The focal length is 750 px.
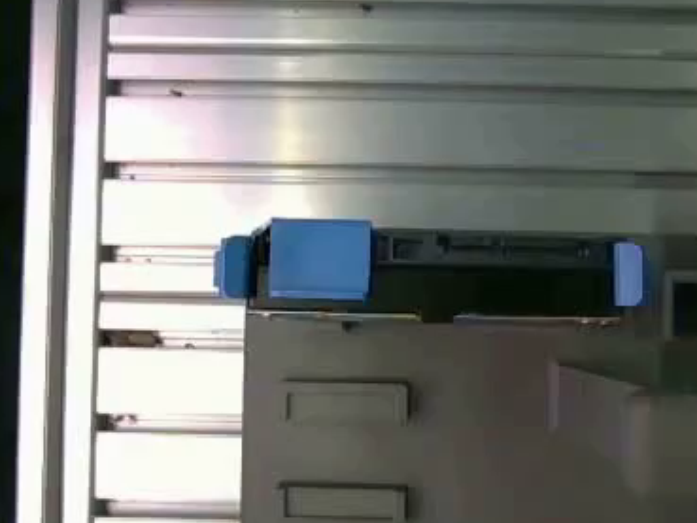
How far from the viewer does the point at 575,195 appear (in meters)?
0.351

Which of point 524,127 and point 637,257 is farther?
point 524,127

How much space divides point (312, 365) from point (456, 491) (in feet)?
0.286

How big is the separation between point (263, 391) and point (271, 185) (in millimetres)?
97

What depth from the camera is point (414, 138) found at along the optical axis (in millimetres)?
358

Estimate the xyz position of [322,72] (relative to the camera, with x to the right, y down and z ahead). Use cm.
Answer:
(-1.2, -9.0, 36.3)

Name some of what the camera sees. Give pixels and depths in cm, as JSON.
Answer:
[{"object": "disk", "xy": [486, 252], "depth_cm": 19.8}]

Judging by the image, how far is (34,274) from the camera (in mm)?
362

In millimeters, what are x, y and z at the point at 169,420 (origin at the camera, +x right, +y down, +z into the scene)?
(-85, 75, 358)

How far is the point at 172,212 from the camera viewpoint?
0.362m

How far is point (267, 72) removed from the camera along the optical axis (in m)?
0.365

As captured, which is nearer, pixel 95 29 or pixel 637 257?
pixel 637 257

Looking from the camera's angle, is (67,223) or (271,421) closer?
(271,421)

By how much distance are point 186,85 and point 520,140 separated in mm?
163

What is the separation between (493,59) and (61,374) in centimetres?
25.6

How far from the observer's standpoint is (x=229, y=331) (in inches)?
14.08

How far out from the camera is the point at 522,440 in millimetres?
337

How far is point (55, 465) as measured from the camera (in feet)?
1.178
